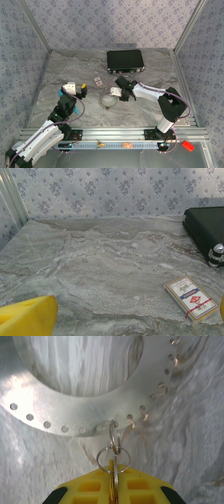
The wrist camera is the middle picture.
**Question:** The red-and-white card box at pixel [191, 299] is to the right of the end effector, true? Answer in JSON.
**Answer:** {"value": true}

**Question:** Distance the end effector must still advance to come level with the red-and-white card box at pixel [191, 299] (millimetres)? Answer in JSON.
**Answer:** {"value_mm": 163}

